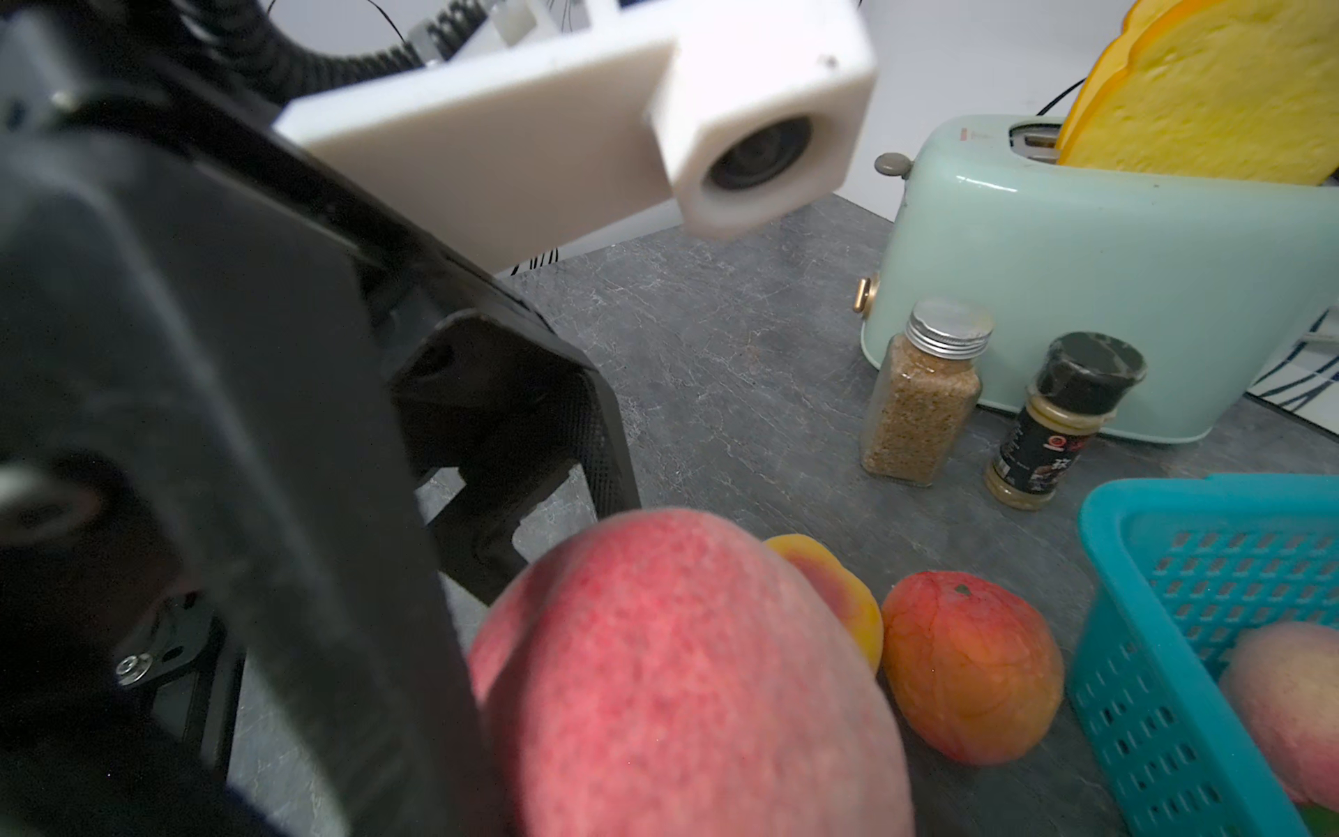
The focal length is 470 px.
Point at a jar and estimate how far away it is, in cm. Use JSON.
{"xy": [927, 388], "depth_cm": 27.5}
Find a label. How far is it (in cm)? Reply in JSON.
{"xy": [1039, 451], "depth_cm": 27.9}
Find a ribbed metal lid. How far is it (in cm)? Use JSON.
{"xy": [950, 326], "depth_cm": 26.0}
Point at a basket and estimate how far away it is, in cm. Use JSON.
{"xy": [1206, 530], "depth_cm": 19.2}
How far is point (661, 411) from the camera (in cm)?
39.7
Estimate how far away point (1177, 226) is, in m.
0.247
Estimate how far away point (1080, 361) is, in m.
0.245
